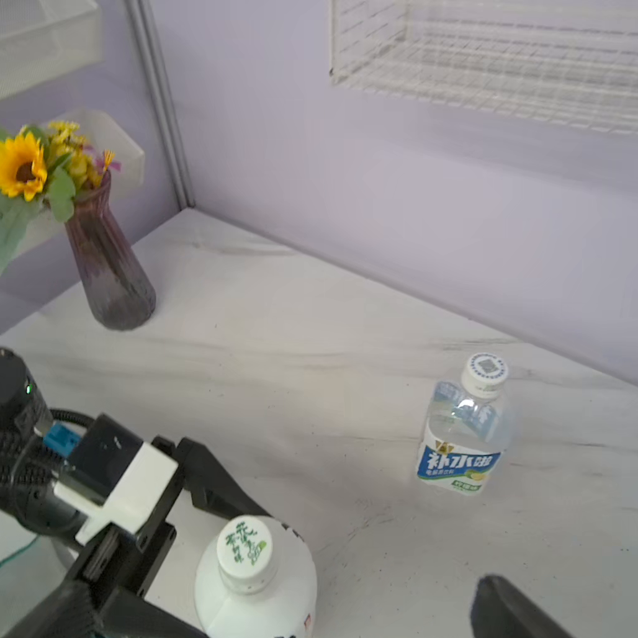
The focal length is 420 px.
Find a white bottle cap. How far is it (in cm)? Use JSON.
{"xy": [244, 539], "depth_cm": 21.3}
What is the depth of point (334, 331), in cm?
62.6
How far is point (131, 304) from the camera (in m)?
0.655
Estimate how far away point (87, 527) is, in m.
0.247
